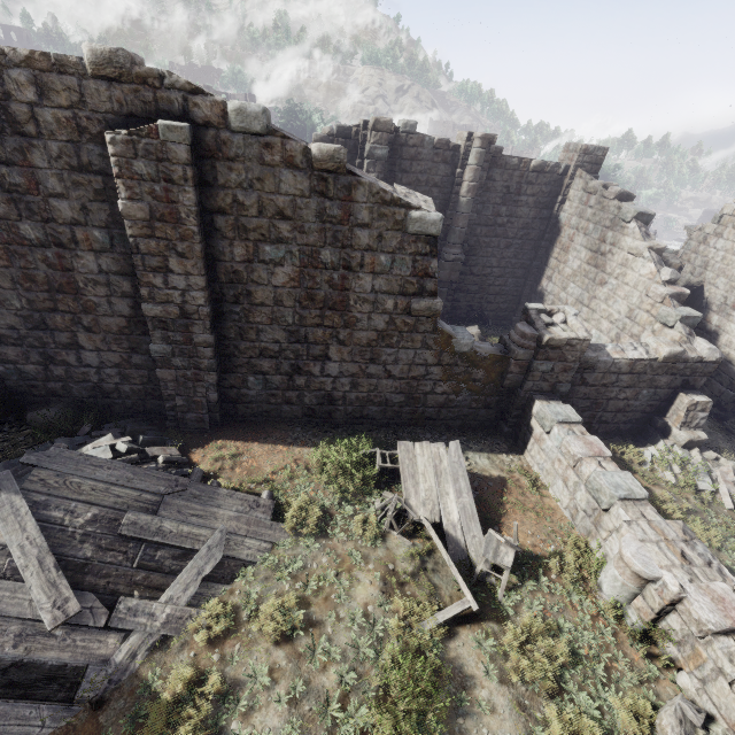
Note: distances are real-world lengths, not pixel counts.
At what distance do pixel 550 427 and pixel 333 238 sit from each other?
6.93 metres

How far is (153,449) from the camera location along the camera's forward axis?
27.0ft

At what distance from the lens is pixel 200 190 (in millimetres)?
6992

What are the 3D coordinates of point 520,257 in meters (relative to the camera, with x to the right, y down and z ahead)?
(7.59, -5.43, 18.19)

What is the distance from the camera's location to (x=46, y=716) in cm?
456

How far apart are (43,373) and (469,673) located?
10.9m

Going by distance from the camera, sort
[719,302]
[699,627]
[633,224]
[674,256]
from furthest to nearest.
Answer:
[674,256]
[719,302]
[633,224]
[699,627]

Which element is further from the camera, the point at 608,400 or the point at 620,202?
the point at 620,202

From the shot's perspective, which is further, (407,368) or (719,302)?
(719,302)

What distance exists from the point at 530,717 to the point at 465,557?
2360mm

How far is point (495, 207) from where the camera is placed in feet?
55.1

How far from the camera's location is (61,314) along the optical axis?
26.4 ft

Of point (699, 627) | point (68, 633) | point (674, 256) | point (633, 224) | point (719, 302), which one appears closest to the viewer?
point (68, 633)

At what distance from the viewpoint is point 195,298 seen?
772 cm

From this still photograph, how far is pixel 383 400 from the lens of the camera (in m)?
10.3

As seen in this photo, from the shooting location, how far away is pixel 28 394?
9.11 metres

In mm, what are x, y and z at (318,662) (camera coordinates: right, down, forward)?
(-722, 4358, 5438)

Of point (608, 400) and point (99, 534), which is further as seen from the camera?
point (608, 400)

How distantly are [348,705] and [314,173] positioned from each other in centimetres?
862

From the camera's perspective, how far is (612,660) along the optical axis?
19.7 feet

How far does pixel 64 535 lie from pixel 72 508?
0.42 m

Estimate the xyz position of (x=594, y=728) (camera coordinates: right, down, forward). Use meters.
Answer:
(3.21, 5.11, 5.20)

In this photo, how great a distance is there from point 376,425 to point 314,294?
14.3ft
